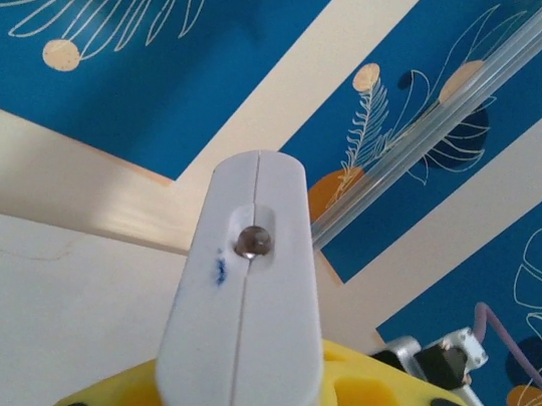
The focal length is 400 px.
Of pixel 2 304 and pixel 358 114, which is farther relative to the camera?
pixel 358 114

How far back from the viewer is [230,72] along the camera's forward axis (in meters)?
0.53

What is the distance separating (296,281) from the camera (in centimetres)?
5.8

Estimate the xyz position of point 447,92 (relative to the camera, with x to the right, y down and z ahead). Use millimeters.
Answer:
(340, -213, 779)

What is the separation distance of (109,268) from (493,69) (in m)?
0.76

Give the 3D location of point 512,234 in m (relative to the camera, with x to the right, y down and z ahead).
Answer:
(0.417, 0.054, 0.696)

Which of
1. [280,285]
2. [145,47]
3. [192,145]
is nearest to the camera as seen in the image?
[280,285]

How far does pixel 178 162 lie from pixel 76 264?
0.20 m

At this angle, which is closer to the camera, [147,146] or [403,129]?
[147,146]

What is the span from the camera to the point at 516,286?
2.205ft

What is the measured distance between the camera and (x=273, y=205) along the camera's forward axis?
0.07m

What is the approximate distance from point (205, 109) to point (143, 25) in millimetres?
140

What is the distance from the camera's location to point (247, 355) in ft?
0.16

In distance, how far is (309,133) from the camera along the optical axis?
678mm

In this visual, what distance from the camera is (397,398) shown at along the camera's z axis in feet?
0.21

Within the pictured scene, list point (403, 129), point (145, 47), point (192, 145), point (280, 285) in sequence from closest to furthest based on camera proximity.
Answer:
point (280, 285), point (145, 47), point (192, 145), point (403, 129)

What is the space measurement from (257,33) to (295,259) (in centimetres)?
49.9

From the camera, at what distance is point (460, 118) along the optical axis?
0.80 metres

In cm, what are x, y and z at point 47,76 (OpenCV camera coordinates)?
(-24.4, -13.8, 42.0)

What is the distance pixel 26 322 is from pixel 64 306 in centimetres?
5.3

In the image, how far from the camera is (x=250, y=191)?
0.07 meters

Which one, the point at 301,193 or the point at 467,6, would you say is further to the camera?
the point at 467,6

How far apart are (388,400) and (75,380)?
42.1cm
